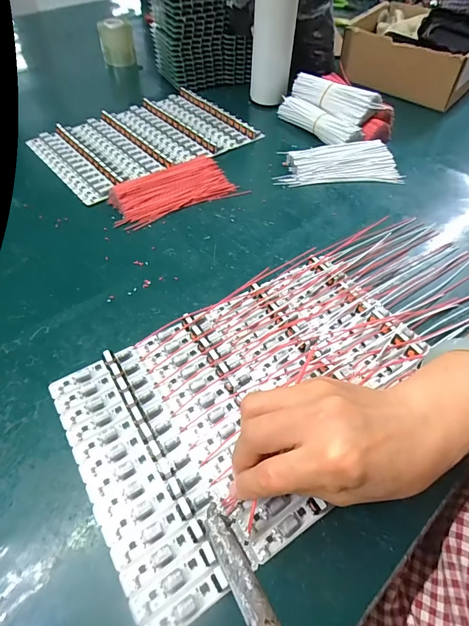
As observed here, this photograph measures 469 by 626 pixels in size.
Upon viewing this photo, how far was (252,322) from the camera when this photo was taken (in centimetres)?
34.0

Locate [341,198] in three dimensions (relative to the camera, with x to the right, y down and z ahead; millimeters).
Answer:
(139, -149, 477)

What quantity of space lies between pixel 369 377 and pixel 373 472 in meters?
0.14

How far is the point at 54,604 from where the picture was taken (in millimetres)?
217

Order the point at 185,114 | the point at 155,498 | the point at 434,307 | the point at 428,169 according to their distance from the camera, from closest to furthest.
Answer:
the point at 155,498
the point at 434,307
the point at 428,169
the point at 185,114

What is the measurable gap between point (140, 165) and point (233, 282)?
0.796 feet

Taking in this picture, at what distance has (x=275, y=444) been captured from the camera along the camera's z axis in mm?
212

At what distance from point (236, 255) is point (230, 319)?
0.09m

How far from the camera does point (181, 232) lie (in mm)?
427

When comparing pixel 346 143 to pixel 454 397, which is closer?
pixel 454 397

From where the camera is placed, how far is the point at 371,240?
0.41 meters

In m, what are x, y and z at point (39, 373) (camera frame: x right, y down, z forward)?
(-0.164, 0.051, 0.308)

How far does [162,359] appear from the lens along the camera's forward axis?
1.045 ft

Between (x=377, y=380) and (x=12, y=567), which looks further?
(x=377, y=380)

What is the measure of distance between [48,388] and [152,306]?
0.11m

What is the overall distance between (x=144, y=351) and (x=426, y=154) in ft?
1.64

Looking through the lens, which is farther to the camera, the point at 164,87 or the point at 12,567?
the point at 164,87

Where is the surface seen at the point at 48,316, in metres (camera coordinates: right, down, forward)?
(-0.175, 0.003, 0.344)

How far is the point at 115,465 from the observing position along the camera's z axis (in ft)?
0.87

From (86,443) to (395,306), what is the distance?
0.30m

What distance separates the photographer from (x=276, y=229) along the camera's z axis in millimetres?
435

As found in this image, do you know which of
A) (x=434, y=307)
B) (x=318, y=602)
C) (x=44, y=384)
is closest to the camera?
(x=318, y=602)

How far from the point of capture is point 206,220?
0.44 m
